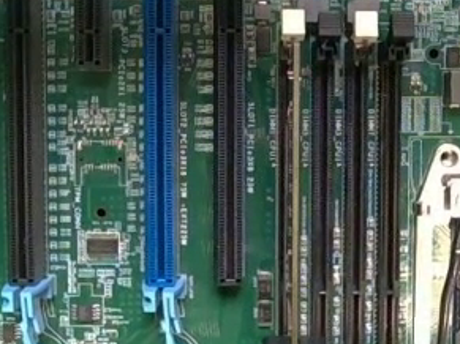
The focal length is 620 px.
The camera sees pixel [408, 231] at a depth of 19.4 centimeters.
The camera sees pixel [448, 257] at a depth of 19.4 centimeters.
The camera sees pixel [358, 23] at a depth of 16.9 centimeters.
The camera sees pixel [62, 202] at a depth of 19.6 centimeters.
